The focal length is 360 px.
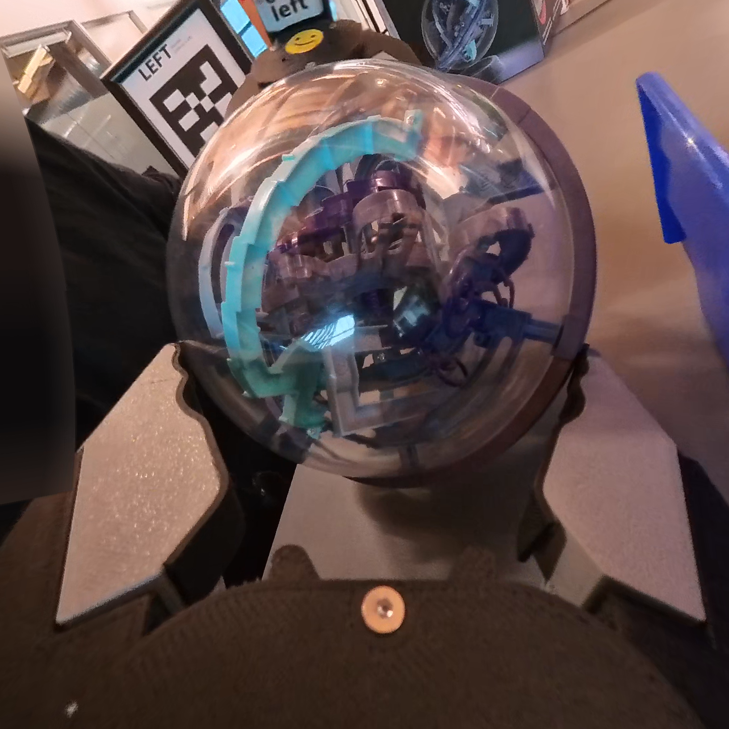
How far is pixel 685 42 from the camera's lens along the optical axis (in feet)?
0.932

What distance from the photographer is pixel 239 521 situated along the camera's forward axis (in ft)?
0.245

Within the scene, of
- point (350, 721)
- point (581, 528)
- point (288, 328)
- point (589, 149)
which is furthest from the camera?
point (589, 149)

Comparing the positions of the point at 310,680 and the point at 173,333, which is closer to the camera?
the point at 310,680

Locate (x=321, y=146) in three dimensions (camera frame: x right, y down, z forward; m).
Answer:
(-0.012, -0.063, 0.104)

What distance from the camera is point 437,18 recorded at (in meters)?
0.452

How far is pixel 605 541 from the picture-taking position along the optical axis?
6.1 centimetres

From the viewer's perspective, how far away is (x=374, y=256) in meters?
0.100

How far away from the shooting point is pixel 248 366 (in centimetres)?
11.2

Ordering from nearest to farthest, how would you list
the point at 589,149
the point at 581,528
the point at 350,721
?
1. the point at 350,721
2. the point at 581,528
3. the point at 589,149

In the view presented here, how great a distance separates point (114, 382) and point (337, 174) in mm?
261

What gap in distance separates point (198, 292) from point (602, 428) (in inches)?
4.71

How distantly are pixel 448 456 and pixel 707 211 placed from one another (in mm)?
89

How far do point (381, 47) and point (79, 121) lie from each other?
16.159 ft

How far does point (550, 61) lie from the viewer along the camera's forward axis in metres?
0.425

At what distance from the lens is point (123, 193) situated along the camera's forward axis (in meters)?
0.331

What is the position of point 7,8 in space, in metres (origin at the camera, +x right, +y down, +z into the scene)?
(-3.140, -3.150, 3.335)

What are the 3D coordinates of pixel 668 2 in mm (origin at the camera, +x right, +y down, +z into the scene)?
(308, -367, 346)

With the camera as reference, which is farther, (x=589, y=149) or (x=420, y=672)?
(x=589, y=149)

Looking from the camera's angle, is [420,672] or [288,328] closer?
[420,672]

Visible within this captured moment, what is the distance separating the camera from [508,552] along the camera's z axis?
0.138 meters

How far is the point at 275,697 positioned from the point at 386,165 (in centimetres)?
11.4

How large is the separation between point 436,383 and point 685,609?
66mm
